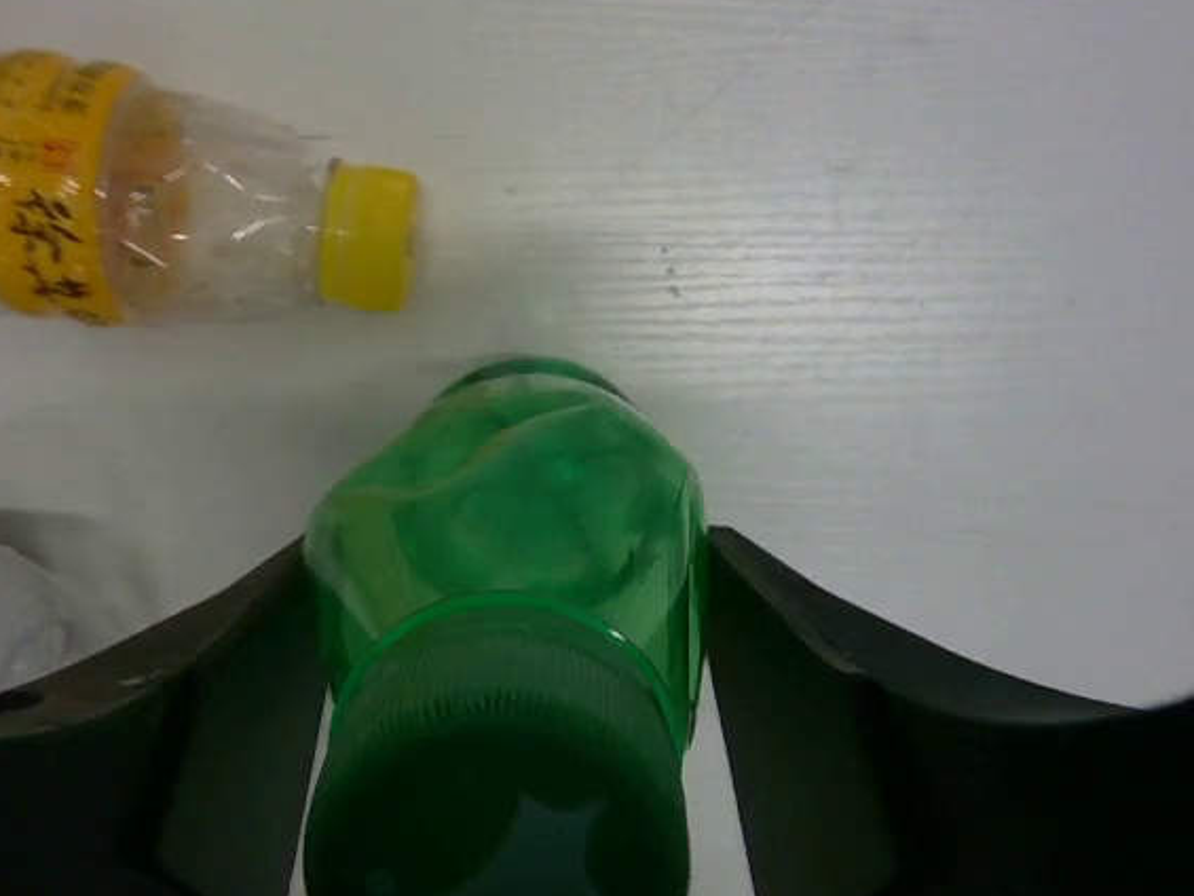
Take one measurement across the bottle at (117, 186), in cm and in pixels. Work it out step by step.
Physical size ≈ 5.2 cm
Endpoints: (97, 325), (135, 72)
Size in pixels = √((135 - 97)² + (325 - 72)²) = 256 px
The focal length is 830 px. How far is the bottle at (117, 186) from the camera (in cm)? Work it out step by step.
Depth = focal length × physical size / size in pixels = 830 × 5.2 / 256 = 16.9 cm
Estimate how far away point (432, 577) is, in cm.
10.3
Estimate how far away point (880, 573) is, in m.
0.217
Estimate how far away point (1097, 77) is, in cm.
20.0
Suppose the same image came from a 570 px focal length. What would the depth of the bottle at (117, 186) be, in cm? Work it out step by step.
Depth = focal length × physical size / size in pixels = 570 × 5.2 / 256 = 11.6 cm
